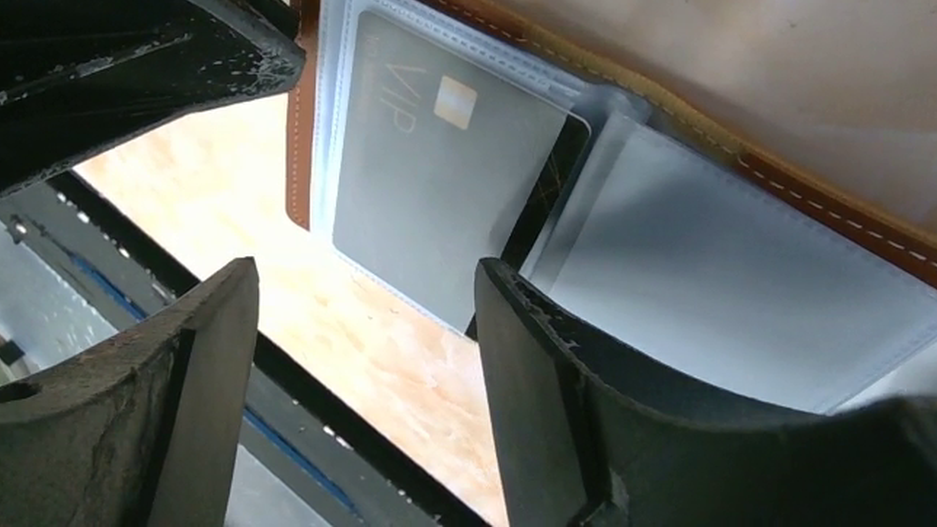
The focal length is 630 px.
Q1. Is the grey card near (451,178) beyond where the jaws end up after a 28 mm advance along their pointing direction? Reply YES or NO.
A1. NO

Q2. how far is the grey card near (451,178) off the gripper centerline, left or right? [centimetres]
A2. right by 2.0 cm

